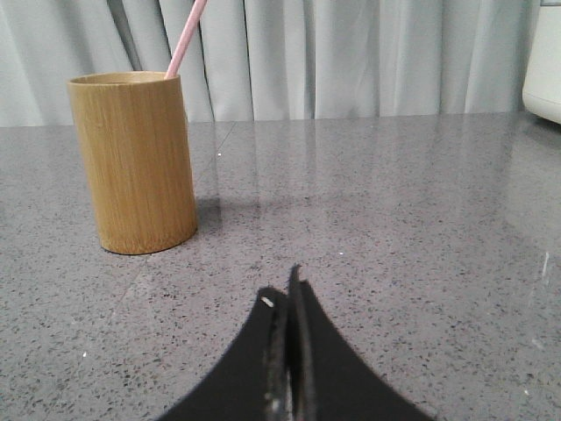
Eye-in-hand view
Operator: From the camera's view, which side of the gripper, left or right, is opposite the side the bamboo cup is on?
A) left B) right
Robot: B)
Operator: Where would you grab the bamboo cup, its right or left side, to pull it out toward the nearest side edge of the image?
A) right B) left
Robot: B)
